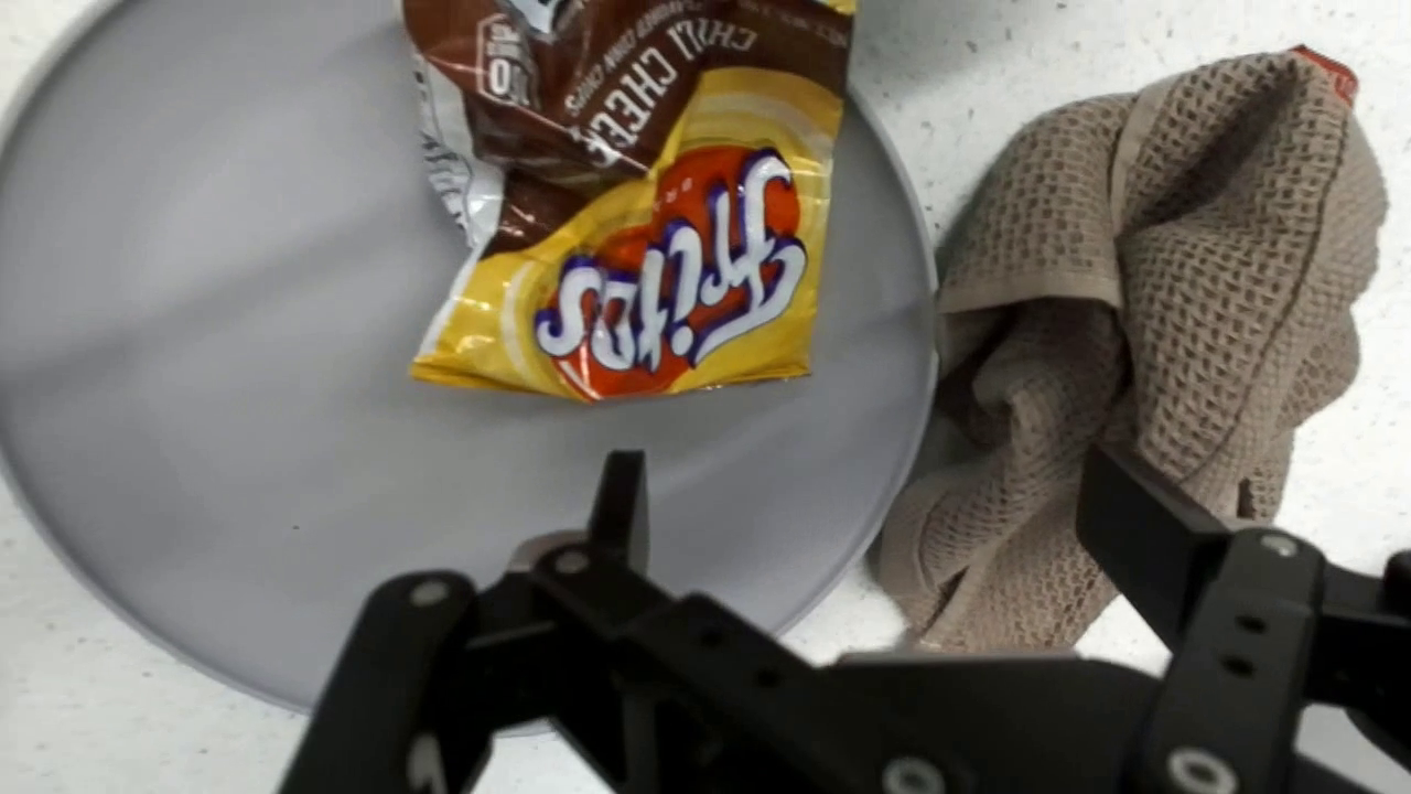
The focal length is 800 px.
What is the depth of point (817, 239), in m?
0.232
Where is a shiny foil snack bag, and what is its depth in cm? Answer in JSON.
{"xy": [629, 117], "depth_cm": 18.4}
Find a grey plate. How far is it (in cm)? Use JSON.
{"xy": [247, 472], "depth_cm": 24.1}
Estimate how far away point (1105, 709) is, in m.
0.085
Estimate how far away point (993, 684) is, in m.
0.090
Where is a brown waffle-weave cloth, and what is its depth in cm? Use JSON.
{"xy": [1159, 263], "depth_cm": 21.0}
